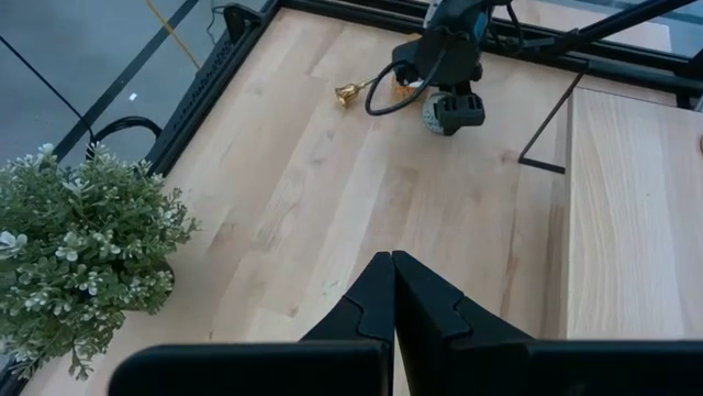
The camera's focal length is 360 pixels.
(1) Which one is closer up, the spot at pixel [240, 322] or the spot at pixel [673, 210]?
Solution: The spot at pixel [673, 210] is nearer.
(2) Please estimate how far the spot at pixel [155, 88] lies from the spot at pixel [673, 210].
Solution: approx 1993 mm
(3) Does the spot at pixel [155, 88] or the spot at pixel [252, 199] sit farther from the camera?
Solution: The more distant is the spot at pixel [155, 88].
(4) Can you tell how far the spot at pixel [282, 193] is from the camera?
Solution: 507 mm or so.
(5) distance camera the spot at pixel [452, 166]
Solution: Maybe 530 mm.
(6) Give the depth of the spot at pixel [205, 260] relative to the camera.
Solution: Around 461 mm.
(7) Estimate how far the spot at pixel [205, 260] lies from the spot at pixel [282, 193] in the physical scene.
Solution: Estimated: 135 mm.
